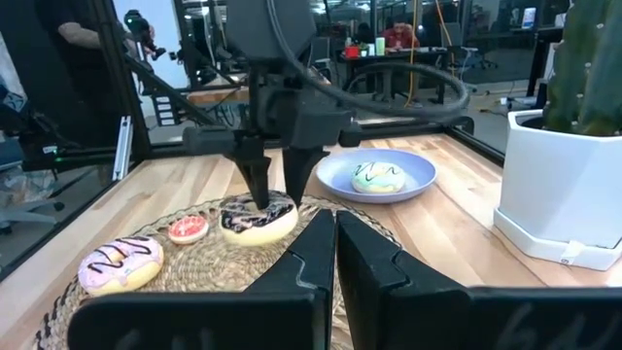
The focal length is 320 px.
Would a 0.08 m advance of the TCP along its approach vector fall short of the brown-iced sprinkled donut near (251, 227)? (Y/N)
Y.

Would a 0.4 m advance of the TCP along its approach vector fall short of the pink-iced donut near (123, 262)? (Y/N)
N.

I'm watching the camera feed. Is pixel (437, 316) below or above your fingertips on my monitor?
Below.

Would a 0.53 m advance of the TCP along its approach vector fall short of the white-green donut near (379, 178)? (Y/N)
N.

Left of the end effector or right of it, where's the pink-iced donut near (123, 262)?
Left.

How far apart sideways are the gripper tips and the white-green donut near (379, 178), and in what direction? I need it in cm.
Right by 9.5 cm.

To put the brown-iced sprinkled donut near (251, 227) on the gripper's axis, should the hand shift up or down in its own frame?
Down.

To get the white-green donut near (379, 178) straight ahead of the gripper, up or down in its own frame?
Down.

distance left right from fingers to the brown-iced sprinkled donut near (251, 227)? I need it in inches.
Left by 2.6 in.

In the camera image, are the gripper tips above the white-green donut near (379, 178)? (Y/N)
N.

